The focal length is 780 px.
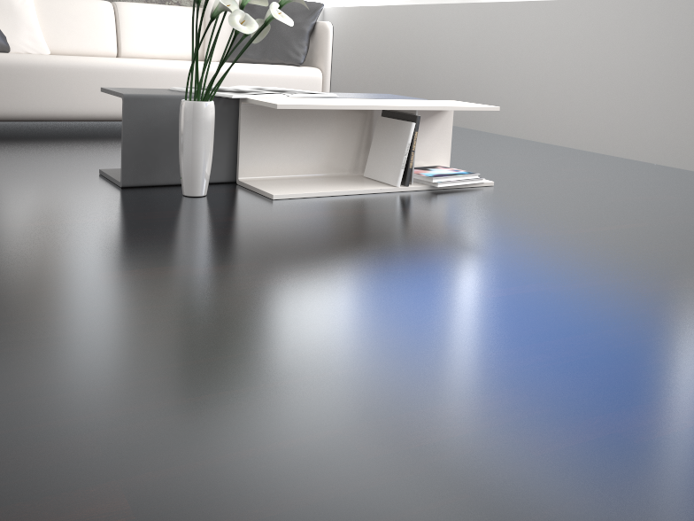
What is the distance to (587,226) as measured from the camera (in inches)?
95.4

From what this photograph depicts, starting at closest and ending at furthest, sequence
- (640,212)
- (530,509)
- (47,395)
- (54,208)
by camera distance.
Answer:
(530,509), (47,395), (54,208), (640,212)

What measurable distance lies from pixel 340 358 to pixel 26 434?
487 millimetres

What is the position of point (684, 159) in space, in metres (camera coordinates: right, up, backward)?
(1.71, 0.50, -3.85)

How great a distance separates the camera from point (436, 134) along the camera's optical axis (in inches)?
126

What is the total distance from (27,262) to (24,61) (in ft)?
7.73

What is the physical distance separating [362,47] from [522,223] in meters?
4.43

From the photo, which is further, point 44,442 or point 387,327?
point 387,327

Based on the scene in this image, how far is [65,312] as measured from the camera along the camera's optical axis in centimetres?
148

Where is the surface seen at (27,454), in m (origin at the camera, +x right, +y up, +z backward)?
(-0.38, -0.23, -1.00)

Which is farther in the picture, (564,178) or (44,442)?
(564,178)

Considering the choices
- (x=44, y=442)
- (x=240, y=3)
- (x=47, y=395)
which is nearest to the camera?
(x=44, y=442)

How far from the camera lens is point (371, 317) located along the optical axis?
153 cm

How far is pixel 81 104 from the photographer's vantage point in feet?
12.9

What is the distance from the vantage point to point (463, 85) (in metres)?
5.34

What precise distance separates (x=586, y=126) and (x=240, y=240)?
2.96m

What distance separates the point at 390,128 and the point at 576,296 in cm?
135

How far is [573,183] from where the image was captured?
322cm

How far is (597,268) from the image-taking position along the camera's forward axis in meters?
1.95

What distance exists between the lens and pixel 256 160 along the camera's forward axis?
2.81 meters

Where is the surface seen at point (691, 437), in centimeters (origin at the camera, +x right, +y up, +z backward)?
(48, -24, -112)

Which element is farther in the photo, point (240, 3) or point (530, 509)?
point (240, 3)

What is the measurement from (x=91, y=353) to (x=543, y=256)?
119cm
